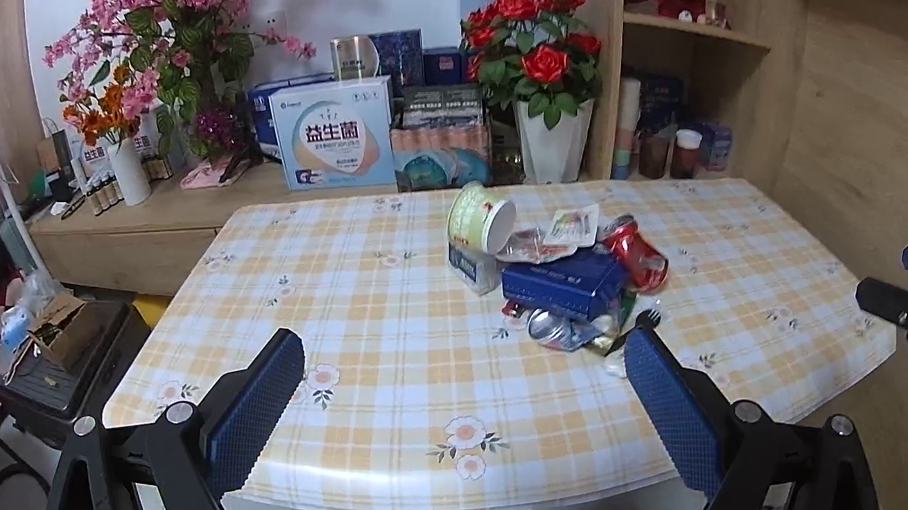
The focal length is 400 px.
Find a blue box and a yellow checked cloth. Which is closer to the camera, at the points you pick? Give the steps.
Blue box: pixel (582, 286), depth ≈ 41.5 cm
Yellow checked cloth: pixel (429, 405), depth ≈ 37.3 cm
Depths: 37.3 < 41.5
Closer to the camera: yellow checked cloth
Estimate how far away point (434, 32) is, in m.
0.977
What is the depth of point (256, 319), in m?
0.479
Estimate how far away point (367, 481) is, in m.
0.298
